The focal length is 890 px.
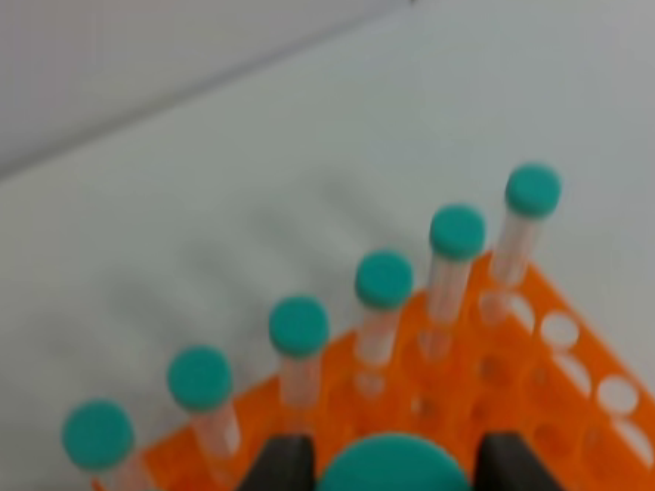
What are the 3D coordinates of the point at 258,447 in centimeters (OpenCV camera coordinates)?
(-2.7, 8.0, 35.4)

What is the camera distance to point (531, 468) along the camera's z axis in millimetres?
106

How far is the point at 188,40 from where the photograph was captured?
1.593ft

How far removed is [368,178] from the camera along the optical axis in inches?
18.96

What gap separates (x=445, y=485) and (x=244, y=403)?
0.253 meters

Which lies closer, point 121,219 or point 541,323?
point 541,323

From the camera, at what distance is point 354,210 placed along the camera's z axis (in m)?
0.469

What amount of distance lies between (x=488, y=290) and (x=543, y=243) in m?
0.073

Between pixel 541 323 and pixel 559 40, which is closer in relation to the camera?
pixel 541 323

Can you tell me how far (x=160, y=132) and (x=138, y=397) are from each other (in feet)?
0.528

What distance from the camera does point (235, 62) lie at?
0.516 m

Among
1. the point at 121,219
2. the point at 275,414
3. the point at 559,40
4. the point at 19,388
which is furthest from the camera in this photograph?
the point at 559,40

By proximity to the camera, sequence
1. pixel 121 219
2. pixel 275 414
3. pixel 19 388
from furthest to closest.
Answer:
pixel 121 219 → pixel 19 388 → pixel 275 414

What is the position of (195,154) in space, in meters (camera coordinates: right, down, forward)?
(-0.071, -0.049, 0.491)

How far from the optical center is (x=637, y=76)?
0.529 m

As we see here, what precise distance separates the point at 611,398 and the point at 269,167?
21.3 cm

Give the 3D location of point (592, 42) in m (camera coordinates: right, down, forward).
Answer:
(0.161, -0.123, 0.545)

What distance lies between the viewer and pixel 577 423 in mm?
374

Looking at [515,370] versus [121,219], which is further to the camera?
[121,219]

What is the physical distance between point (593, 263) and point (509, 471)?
1.198 feet

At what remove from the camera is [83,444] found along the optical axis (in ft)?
0.892

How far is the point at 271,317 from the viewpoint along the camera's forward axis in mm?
307

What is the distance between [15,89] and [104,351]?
0.447 ft
